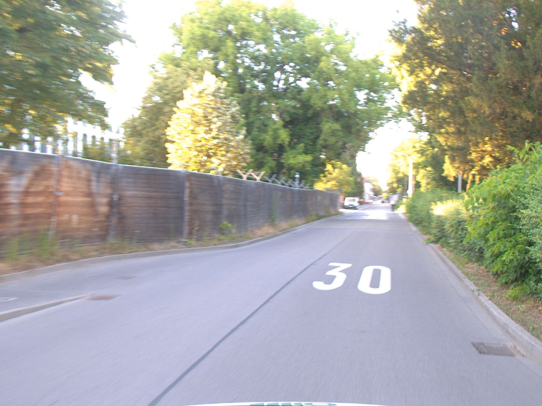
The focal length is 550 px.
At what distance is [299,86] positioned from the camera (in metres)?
41.4

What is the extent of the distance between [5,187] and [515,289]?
31.0 ft

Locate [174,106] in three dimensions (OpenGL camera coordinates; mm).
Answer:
(-5077, 4889, -28782)

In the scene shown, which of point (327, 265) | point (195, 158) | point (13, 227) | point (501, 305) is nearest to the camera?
point (501, 305)

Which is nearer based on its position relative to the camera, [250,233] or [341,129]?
[250,233]

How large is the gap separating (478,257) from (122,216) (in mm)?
9246

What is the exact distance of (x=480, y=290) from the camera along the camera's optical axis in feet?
29.7

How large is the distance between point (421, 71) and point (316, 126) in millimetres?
23516

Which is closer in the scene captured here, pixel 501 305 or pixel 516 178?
pixel 501 305

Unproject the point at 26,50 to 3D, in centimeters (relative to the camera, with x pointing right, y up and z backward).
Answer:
(-472, 280, -1047)

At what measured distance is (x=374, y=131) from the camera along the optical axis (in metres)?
41.2

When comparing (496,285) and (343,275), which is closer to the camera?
(496,285)

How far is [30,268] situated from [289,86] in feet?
101

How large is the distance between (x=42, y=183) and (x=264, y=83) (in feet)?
103

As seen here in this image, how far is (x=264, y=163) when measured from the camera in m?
38.9

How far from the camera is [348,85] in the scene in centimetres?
4068

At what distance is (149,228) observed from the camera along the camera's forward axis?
15.8m

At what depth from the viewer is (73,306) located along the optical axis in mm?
8034

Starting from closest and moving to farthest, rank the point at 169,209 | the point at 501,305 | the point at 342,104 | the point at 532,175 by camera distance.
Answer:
the point at 501,305
the point at 532,175
the point at 169,209
the point at 342,104

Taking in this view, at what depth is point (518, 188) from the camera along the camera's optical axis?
30.2 feet

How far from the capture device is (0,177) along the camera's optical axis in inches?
419

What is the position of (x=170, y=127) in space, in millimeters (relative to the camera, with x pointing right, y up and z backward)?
(-5724, 4127, -31038)

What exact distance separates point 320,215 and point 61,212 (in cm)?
3046
